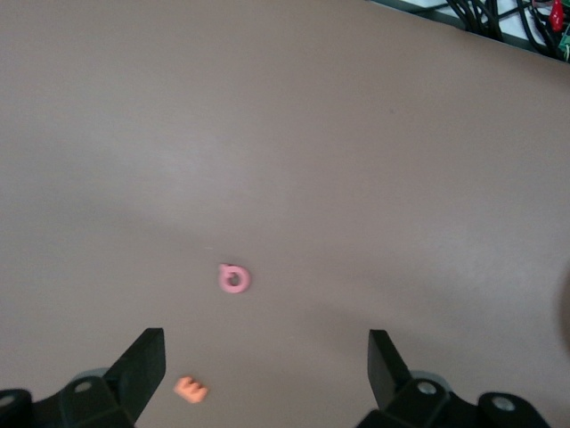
### What is the distance between the camera and pixel (x=2, y=203) (millimeters)? Just the number.
441

### What is the direct line distance between pixel (x=2, y=203) and pixel (x=85, y=111) (millimeters)? Just the number.
162

### dist pixel (x=277, y=308) to pixel (x=541, y=246) (millimeters)? Just the number.
318

